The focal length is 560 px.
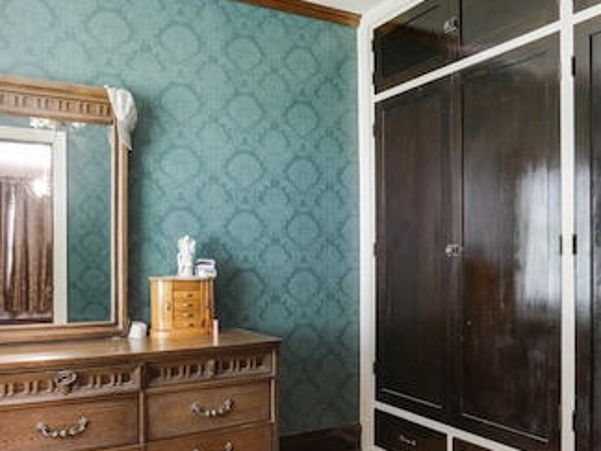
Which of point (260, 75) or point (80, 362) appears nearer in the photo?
point (80, 362)

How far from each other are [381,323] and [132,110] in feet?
6.32

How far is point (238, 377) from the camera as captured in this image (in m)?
2.67

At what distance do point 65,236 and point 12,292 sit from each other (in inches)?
14.4

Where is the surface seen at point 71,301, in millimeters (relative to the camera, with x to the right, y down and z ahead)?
(-1152, 382, 2709)

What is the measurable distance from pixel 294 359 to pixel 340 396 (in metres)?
0.43

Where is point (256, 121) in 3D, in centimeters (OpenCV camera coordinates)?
(-27, -61, 339)

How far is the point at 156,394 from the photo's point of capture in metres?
2.43

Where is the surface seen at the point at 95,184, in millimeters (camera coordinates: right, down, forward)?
(-1053, -206, 2805)

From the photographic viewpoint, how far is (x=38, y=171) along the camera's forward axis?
2.67 meters

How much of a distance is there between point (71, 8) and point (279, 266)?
1798 millimetres

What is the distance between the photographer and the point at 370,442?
11.8ft

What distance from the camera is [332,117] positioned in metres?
3.70

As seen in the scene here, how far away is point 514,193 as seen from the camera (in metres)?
2.73

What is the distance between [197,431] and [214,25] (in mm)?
2228

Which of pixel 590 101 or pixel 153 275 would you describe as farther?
pixel 153 275

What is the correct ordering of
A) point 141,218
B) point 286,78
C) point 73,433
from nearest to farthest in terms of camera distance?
point 73,433
point 141,218
point 286,78

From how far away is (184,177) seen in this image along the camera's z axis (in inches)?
123

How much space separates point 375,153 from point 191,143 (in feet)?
3.88

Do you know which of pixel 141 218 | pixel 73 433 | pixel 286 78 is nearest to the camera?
pixel 73 433

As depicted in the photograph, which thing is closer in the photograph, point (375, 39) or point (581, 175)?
point (581, 175)

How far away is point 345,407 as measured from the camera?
3603 millimetres

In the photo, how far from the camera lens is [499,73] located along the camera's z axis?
112 inches
